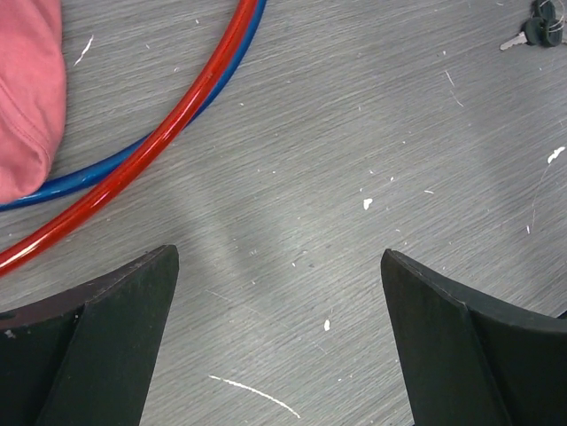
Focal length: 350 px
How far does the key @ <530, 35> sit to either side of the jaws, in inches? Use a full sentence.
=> The left/right displacement of the key @ <530, 35> relative to the tool tip is 10.2 inches right.
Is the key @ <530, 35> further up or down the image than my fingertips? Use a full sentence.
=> The key @ <530, 35> is further up in the image.
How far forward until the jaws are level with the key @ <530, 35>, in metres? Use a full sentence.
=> Only counting the approach direction, the key @ <530, 35> is forward of the fingertip plane by 0.291 metres.
